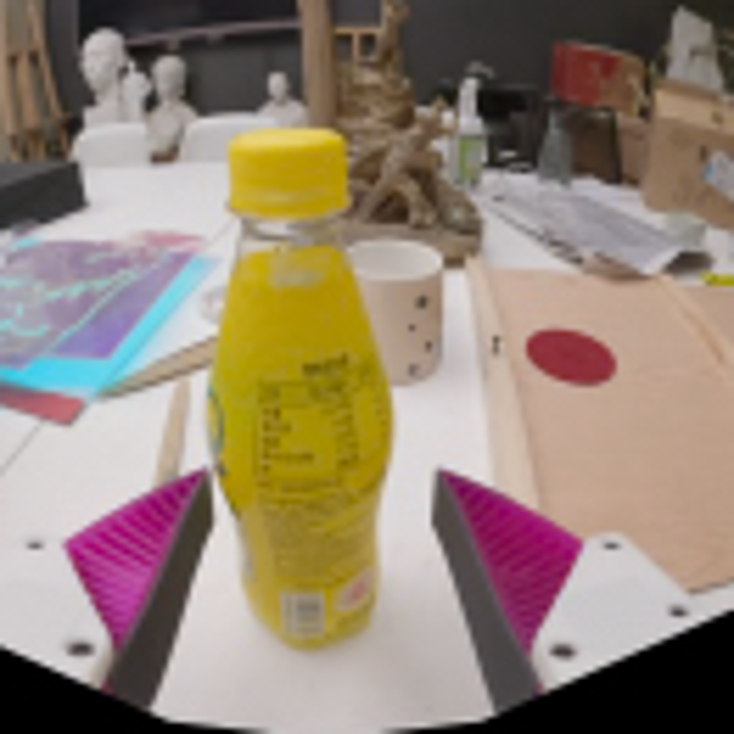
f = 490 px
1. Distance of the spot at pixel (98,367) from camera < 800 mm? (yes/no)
Yes.
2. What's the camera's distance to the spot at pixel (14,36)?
Roughly 1709 mm.
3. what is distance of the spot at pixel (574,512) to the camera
Roughly 286 mm.
